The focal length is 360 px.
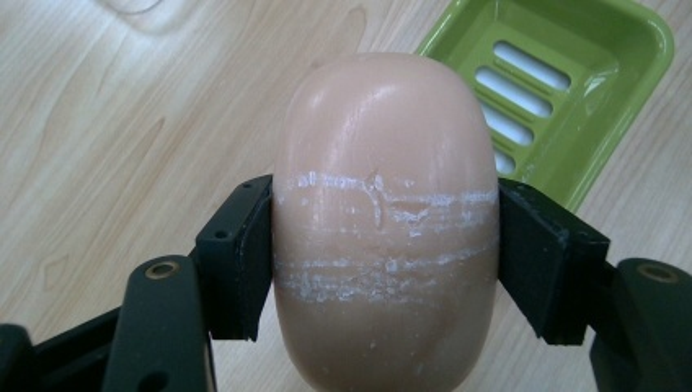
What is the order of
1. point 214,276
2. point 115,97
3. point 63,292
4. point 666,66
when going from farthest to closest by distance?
1. point 115,97
2. point 63,292
3. point 666,66
4. point 214,276

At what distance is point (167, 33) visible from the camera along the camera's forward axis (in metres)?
0.216

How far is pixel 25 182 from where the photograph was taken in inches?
8.14

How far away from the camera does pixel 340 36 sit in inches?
8.01

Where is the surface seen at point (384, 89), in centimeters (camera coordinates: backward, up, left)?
(-7.7, 2.3, -0.8)

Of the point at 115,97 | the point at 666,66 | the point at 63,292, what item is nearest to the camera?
the point at 666,66

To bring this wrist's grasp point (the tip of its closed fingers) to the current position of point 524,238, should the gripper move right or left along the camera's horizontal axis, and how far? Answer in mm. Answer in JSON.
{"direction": "right", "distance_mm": 29}

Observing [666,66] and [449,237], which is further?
[666,66]

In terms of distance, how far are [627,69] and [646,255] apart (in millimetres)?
87

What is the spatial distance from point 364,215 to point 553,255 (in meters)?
0.037

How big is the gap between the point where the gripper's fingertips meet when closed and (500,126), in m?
0.102

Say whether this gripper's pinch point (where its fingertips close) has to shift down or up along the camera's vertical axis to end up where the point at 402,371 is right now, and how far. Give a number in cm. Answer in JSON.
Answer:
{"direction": "down", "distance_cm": 2.9}

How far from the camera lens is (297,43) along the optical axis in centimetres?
20.6

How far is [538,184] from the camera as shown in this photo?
165 mm

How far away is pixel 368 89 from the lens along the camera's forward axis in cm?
7.7

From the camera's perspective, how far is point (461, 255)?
0.240ft

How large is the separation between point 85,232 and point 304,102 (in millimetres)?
184

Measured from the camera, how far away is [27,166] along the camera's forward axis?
0.209 meters

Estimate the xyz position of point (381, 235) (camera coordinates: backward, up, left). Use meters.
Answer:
(-0.070, -0.008, -0.007)

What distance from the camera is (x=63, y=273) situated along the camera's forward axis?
0.635ft

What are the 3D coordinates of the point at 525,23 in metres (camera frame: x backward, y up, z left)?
(-0.179, 0.088, -0.092)

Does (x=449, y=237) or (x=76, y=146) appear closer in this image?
(x=449, y=237)

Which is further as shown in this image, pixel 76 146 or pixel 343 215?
pixel 76 146

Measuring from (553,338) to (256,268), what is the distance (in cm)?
6.3

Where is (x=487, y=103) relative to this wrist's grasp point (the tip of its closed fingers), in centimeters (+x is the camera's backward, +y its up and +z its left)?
(-6.7, 5.5, -6.3)

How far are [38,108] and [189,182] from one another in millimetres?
114

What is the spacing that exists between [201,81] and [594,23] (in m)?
0.205
